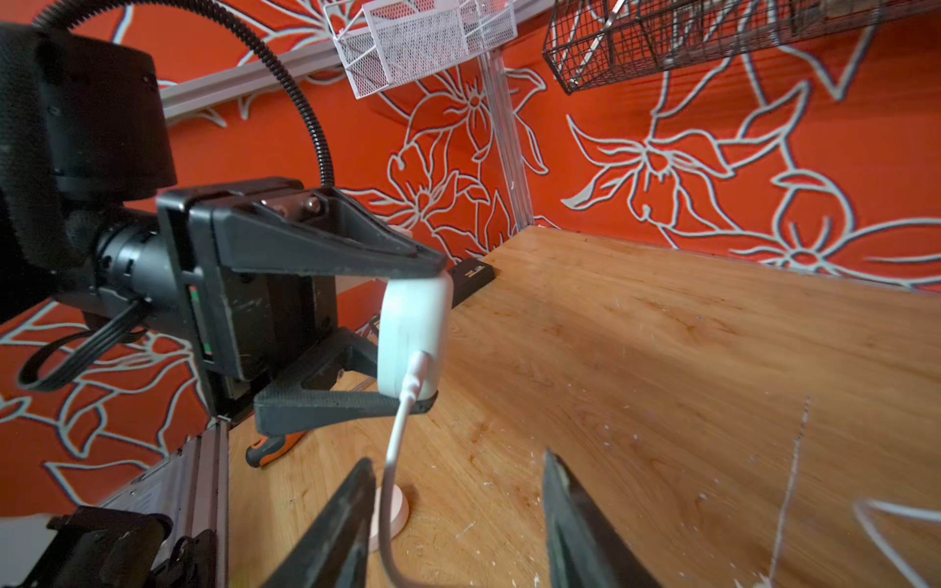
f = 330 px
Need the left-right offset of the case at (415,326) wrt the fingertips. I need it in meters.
Close to 0.018 meters to the left.

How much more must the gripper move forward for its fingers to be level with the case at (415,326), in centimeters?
About 4.6 centimeters, forward only.

